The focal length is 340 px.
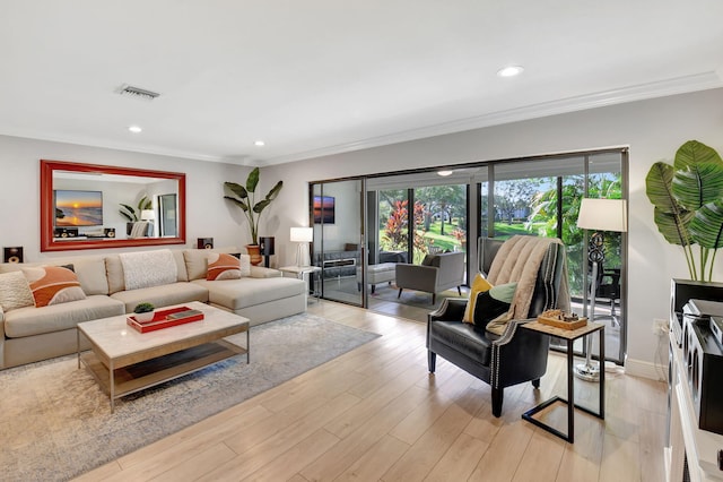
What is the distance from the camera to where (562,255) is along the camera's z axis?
257 centimetres

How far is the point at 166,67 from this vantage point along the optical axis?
99.8 inches

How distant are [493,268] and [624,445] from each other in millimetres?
1438

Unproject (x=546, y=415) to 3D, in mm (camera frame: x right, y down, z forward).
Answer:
(1273, 1202, 2375)

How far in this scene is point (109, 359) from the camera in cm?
234

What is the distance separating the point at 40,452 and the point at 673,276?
15.0ft

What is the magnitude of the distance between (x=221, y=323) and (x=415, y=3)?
9.10ft

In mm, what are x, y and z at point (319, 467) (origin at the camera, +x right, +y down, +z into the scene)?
(-231, 1233, 1877)

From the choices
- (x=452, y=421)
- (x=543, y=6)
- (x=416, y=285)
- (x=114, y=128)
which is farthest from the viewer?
(x=416, y=285)

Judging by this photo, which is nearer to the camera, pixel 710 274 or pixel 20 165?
pixel 710 274

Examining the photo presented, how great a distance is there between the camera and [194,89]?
297cm

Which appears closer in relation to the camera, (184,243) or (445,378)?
(445,378)

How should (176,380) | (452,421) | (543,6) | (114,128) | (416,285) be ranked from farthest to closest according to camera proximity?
(416,285) > (114,128) > (176,380) > (452,421) > (543,6)

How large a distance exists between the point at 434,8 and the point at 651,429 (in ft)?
9.46

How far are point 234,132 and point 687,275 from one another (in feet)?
15.9

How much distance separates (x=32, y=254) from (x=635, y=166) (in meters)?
6.59

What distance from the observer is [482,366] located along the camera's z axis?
239cm

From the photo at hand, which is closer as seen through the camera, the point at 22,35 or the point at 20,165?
the point at 22,35

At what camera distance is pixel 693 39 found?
2.15 meters

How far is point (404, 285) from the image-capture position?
544cm

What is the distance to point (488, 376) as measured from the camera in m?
2.35

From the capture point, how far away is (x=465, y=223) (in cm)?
518

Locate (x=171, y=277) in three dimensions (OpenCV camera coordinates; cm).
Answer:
(-260, 50, 471)
